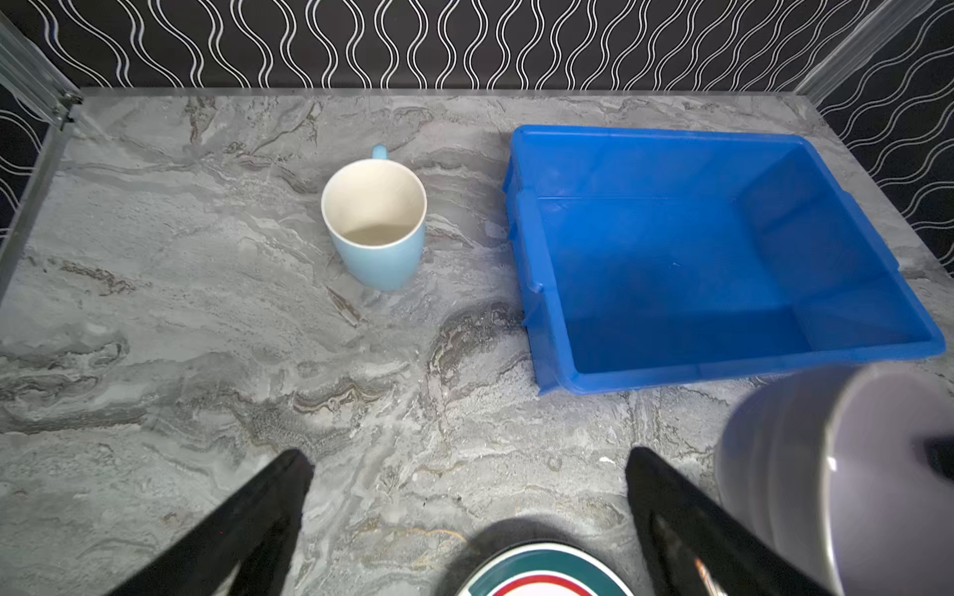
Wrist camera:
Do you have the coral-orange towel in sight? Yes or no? no
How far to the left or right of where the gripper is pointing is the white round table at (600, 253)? not in the image
